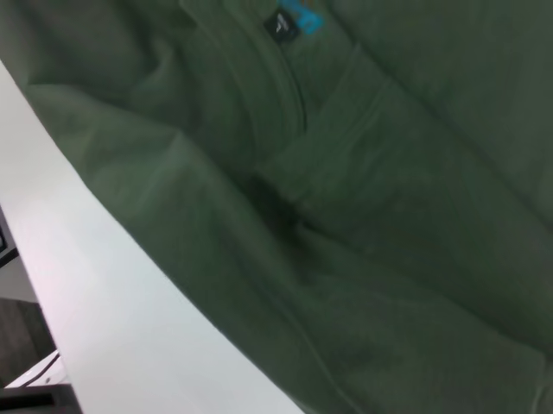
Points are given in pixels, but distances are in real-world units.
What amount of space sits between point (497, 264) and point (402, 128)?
0.08 meters

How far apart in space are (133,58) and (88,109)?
4.5cm

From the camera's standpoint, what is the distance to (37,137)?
35.1 centimetres

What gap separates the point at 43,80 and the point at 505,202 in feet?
0.88

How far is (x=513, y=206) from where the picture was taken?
0.24m

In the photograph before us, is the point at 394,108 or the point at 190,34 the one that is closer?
the point at 394,108

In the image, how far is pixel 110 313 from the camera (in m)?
0.30

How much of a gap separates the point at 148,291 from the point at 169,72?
130 mm

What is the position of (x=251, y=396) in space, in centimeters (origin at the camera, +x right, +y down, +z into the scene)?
(-1.5, 9.6, 26.8)

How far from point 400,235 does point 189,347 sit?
0.13m

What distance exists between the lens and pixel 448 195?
25.1 cm

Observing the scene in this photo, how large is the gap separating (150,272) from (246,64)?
0.434 feet

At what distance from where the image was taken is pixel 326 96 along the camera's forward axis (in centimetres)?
28.5

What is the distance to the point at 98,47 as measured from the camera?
0.33m

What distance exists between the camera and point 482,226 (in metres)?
0.24

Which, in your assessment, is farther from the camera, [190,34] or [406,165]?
[190,34]

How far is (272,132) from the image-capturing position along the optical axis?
287 millimetres

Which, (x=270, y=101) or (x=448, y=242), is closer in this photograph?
(x=448, y=242)

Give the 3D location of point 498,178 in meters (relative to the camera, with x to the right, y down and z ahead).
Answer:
(0.103, -0.014, 0.250)

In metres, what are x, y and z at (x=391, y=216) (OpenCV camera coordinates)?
(0.054, 0.004, 0.258)

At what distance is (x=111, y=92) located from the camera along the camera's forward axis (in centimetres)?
31.7
